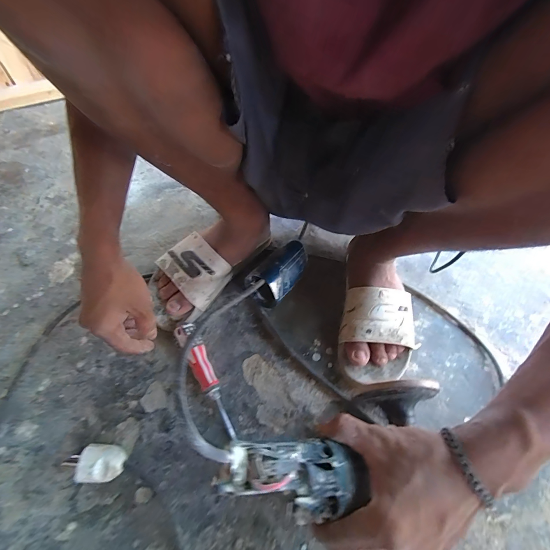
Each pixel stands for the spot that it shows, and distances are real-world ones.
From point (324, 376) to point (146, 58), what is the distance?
0.389 metres

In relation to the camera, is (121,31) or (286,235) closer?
(121,31)

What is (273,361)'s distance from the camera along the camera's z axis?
41.5 cm

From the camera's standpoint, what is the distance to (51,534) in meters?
0.300

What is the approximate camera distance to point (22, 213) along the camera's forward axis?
546 mm

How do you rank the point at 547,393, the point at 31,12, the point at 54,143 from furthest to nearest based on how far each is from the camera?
1. the point at 54,143
2. the point at 547,393
3. the point at 31,12

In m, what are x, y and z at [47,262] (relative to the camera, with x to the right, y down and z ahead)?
(-0.387, -0.021, 0.484)

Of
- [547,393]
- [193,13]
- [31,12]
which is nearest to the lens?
[31,12]

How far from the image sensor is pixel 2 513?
0.306m

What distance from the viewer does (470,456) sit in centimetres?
20.1

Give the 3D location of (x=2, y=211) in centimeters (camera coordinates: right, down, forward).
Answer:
(-53.1, -12.4, 55.3)

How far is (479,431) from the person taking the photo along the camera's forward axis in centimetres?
21.0

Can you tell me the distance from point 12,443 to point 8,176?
22.17 inches

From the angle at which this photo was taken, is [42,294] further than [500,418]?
Yes

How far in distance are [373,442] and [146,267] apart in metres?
0.416

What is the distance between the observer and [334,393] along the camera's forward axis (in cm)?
39.1

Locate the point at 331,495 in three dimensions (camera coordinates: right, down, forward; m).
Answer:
(0.043, 0.168, 0.216)

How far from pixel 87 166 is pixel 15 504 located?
14.88 inches

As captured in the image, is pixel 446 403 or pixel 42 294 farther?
pixel 42 294

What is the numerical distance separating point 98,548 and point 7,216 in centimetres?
57.4

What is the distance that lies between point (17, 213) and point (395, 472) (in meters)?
0.726

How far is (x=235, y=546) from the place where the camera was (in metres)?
0.302

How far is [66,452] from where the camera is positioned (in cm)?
34.1
